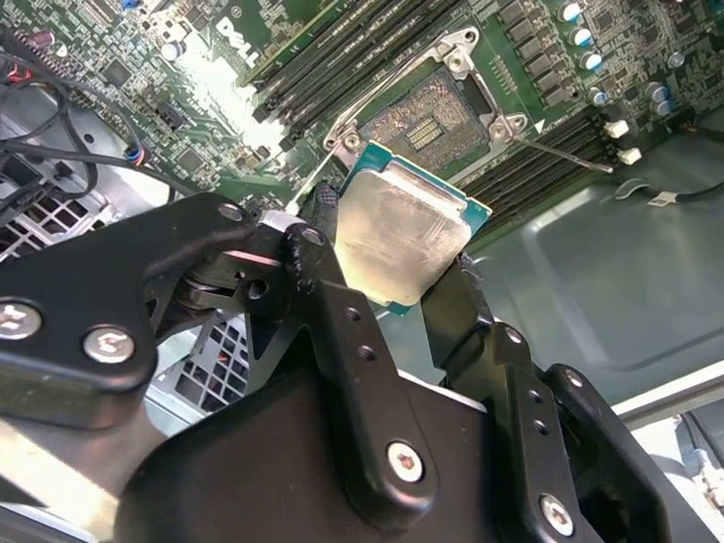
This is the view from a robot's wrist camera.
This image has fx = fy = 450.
[request] What is the distance between the camera and the point at 163,365? Reply in plain English.
[reply] The depth of the point at 163,365 is 0.255 meters.
[request] Which one is less deep in the scene, the point at 129,406 or the point at 483,189? Reply in plain English.
[reply] Comparing the point at 129,406 and the point at 483,189, the smaller distance from the camera belongs to the point at 129,406.
[request] The point at 593,110 from the point at 483,189, distance? Reply in plain English.
[reply] Going straight from the point at 593,110 to the point at 483,189 covers 0.073 meters.
[request] the point at 212,91 or the point at 663,338 nearer to camera
Reply in plain English.
[reply] Looking at the point at 212,91 and the point at 663,338, the camera sits closer to the point at 663,338.
[request] When you look at this photo, can you tell me which of the two, the point at 593,110 or the point at 433,502, is positioned farther away from the camera that took it? Reply in plain English.
[reply] Between the point at 433,502 and the point at 593,110, the one that lies farther from the camera is the point at 593,110.
[request] Q: distance between the point at 212,91 and the point at 663,338? Reply in plain English.
[reply] The point at 212,91 and the point at 663,338 sit about 0.254 meters from each other.
